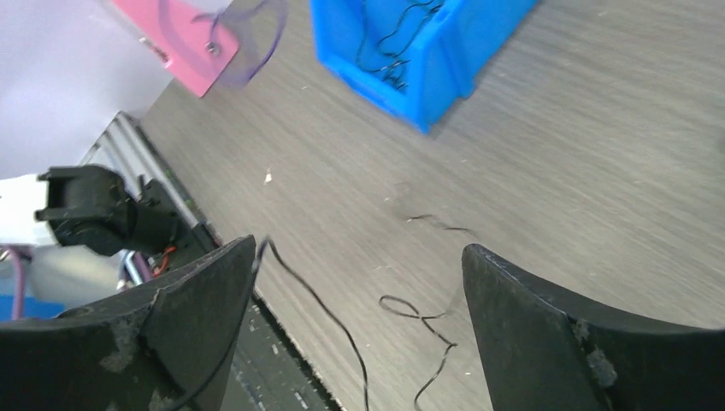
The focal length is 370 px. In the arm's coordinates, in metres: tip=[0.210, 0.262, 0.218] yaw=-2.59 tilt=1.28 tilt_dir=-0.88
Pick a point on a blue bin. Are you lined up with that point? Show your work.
Blue bin: at (454, 30)
Going straight down, the gripper lands at: (462, 303)
Offset right in the picture ≈ 0.033 m, ignoring height (the point only appears left of the landing spot because of the viewpoint)
Offset up in the picture ≈ 0.204 m
Picture right, in the arm's axes = (cos(yaw), sin(yaw)) = (cos(-2.59), sin(-2.59)) = (-0.852, -0.524)
Picture up, in the arm's axes = (-sin(yaw), cos(yaw)) = (0.524, -0.852)
Move = offset right * picture right + offset up * picture up = 0.033 * (-0.852, -0.524) + 0.204 * (0.524, -0.852) = (0.079, -0.191) m
Target = tip + move = (0.210, 0.262) + (0.079, -0.191) = (0.289, 0.071) m
Length of the move = sqrt(0.079^2 + (-0.191)^2) = 0.207 m
Lined up (within 0.02 m)? 0.207 >= 0.02, so no
